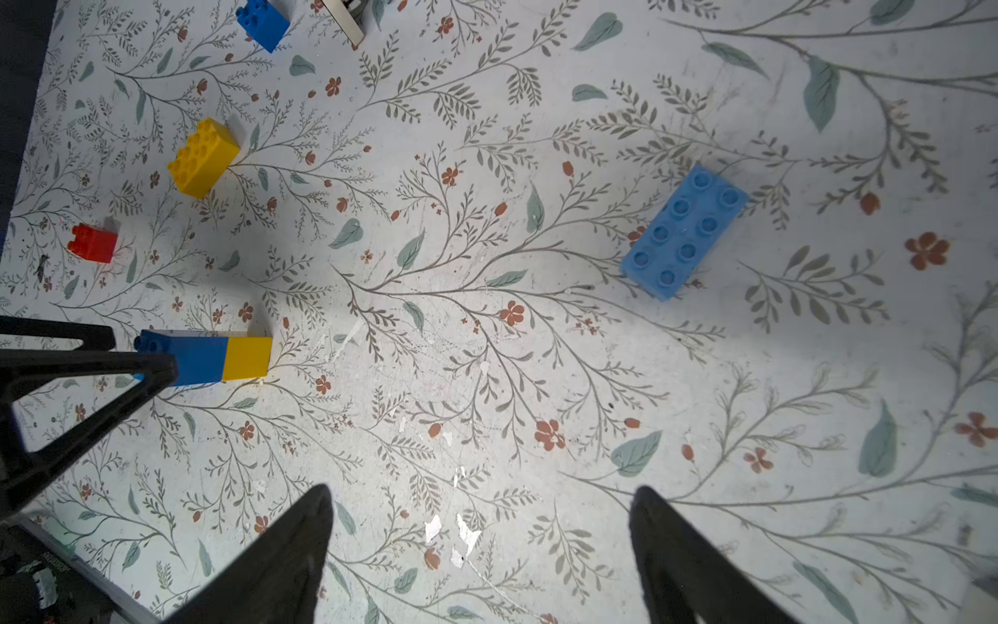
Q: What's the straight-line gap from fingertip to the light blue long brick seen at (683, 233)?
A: 16.8 cm
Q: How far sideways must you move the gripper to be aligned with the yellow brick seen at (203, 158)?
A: 25.8 cm to the left
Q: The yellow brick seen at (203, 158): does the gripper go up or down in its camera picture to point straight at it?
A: up
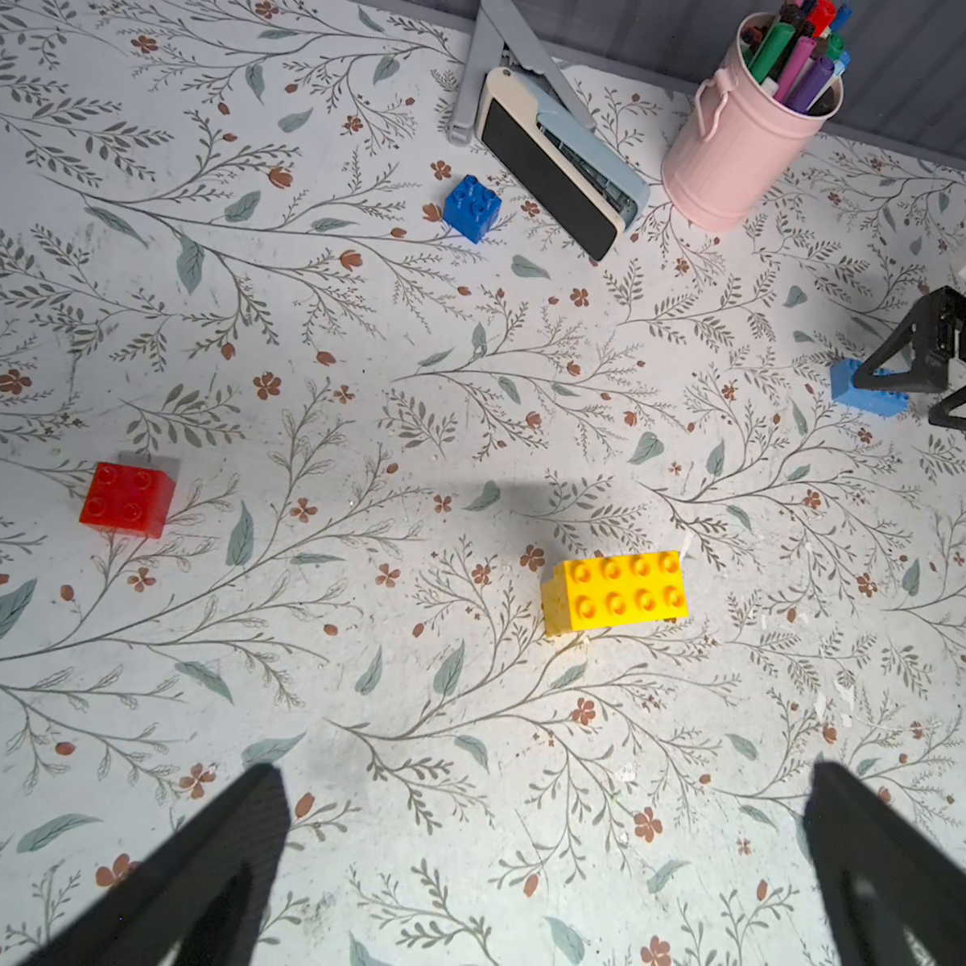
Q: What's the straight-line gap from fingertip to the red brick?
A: 28.9 cm
